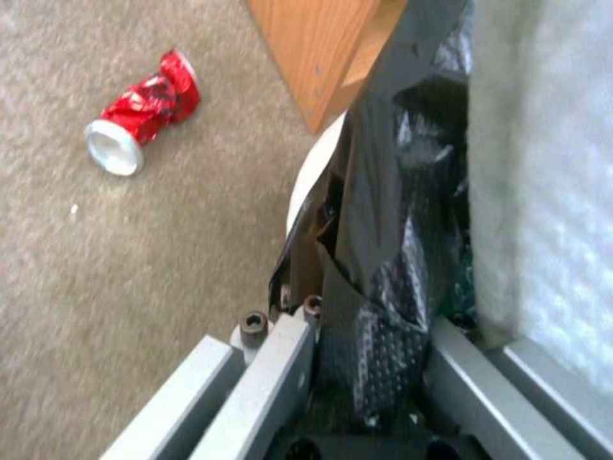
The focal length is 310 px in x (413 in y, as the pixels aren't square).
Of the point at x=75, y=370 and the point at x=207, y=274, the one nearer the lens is the point at x=75, y=370.
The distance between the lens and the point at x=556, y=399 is 0.067 meters.
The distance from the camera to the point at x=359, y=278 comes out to 0.076 meters.
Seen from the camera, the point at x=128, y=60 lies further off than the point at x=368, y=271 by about 0.298 meters.
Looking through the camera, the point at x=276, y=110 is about 0.425 meters away.
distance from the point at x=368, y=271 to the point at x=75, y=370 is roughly 0.306 meters
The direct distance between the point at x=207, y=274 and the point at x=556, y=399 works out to 0.310 meters.
